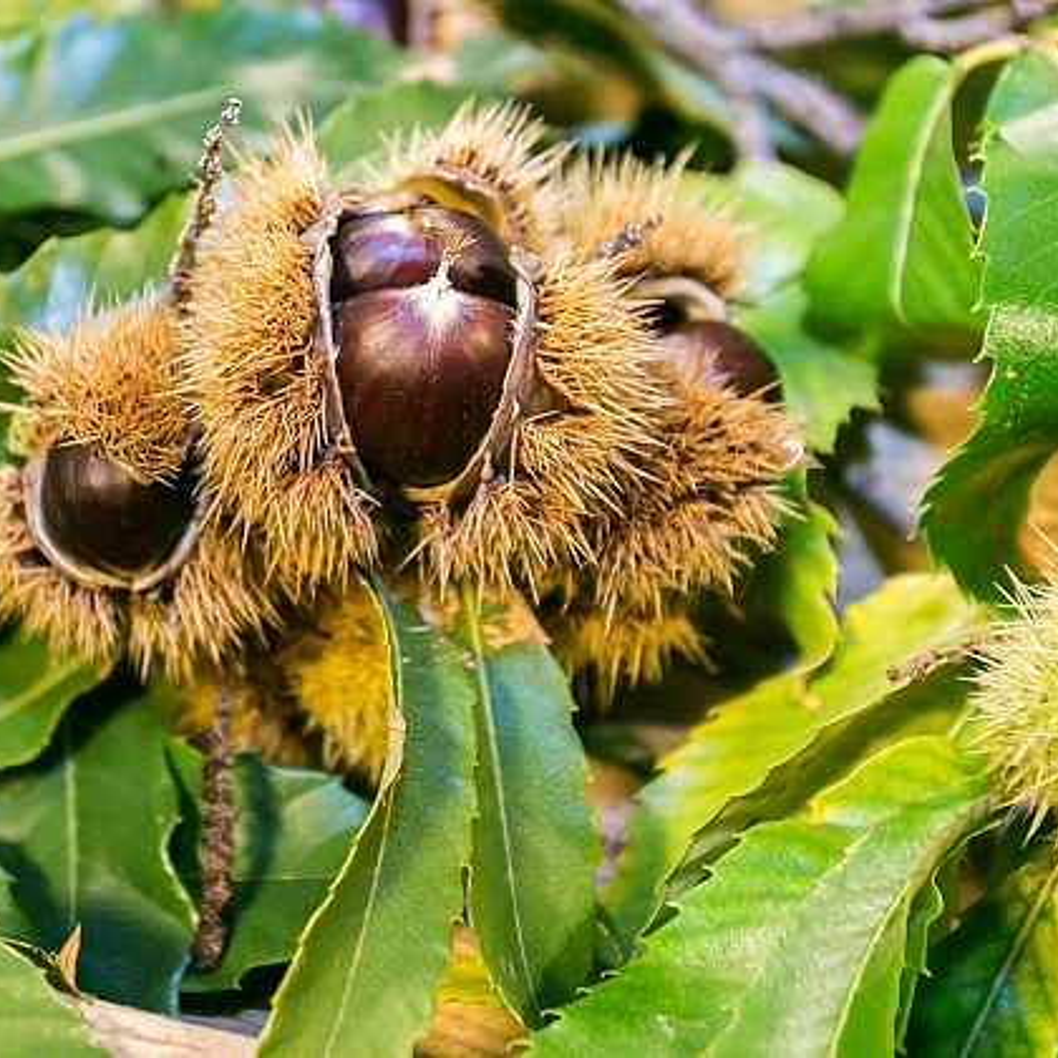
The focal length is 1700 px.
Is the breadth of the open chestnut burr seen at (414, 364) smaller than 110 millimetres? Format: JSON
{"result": true}
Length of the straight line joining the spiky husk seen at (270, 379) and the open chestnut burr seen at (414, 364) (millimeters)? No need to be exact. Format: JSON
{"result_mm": 16}
